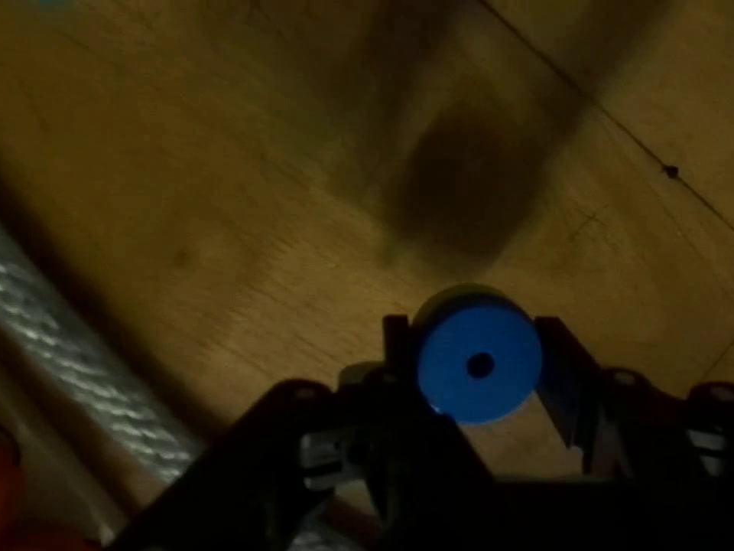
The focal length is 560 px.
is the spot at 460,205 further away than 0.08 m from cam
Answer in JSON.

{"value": true}

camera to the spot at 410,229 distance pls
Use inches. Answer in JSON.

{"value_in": 7.4}

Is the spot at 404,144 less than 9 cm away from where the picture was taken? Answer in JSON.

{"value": false}

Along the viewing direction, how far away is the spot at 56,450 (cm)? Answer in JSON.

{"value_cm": 18.4}

